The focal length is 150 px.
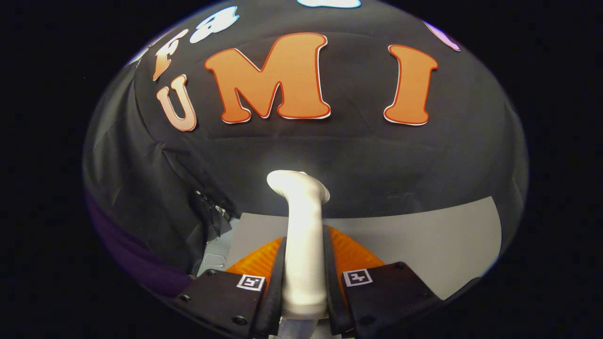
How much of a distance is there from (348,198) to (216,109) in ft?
2.222

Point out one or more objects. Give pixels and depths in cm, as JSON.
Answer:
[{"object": "garment steamer", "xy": [301, 245], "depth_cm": 10.3}]

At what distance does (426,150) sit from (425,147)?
0.018m

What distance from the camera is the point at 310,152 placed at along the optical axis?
0.512 metres

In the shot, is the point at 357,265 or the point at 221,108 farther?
the point at 221,108

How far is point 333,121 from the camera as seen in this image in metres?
0.418

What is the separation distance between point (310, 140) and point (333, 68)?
26.5cm

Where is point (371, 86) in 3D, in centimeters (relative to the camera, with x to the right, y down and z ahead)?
(17.1, -26.9, 31.4)

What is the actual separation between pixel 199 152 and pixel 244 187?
12.12 inches

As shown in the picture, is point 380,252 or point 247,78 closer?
point 380,252

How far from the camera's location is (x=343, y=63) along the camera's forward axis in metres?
0.278

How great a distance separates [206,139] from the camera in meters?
0.522

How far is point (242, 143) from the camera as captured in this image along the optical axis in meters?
0.514

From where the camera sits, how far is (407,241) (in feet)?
0.552

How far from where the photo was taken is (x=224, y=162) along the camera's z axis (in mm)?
616

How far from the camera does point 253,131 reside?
470mm

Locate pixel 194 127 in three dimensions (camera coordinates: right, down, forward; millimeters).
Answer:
(-455, -226, 479)

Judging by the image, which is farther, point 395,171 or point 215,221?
point 215,221
